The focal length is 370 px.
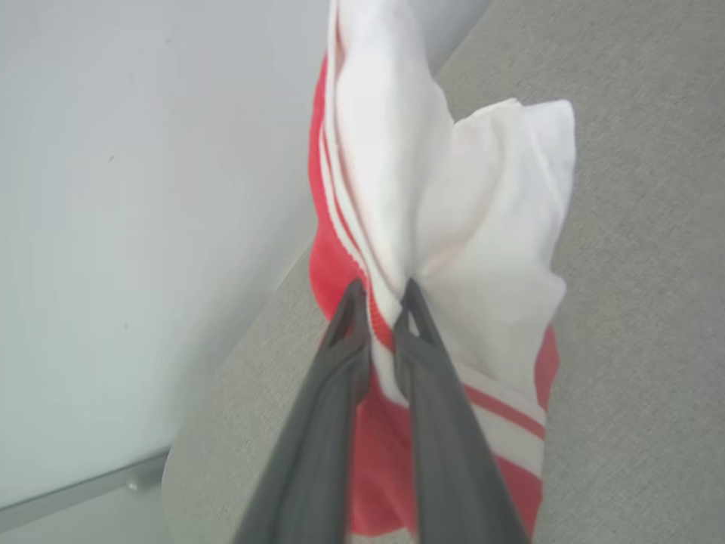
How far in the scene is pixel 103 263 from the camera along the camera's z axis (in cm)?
41.9

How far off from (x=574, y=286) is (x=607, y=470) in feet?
0.462

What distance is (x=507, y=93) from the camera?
348 mm

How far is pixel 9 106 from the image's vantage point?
28.6cm

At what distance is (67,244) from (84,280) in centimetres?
5.1

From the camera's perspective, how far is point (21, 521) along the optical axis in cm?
55.9

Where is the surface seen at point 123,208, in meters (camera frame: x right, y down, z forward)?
(-0.241, -0.065, 0.394)

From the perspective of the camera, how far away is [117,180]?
0.372m

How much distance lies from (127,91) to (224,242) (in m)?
0.215

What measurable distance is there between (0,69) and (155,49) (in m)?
0.107

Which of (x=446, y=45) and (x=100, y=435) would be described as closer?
(x=446, y=45)

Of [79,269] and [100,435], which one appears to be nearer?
[79,269]

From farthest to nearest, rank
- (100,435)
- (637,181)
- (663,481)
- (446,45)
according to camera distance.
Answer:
(100,435) → (446,45) → (637,181) → (663,481)

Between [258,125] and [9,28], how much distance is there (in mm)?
213

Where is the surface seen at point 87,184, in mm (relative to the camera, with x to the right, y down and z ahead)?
(-253, -81, 359)

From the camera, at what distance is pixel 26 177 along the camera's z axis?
1.064 ft

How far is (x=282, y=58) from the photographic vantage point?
1.289 feet

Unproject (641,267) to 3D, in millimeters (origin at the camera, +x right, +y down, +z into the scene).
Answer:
(219, -3, 267)

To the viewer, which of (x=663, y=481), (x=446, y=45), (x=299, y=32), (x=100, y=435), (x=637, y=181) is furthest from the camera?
(x=100, y=435)

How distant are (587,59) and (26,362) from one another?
26.07 inches

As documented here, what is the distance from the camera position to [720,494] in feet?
0.754

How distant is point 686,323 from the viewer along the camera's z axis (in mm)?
249

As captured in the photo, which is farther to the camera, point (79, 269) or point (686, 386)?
point (79, 269)
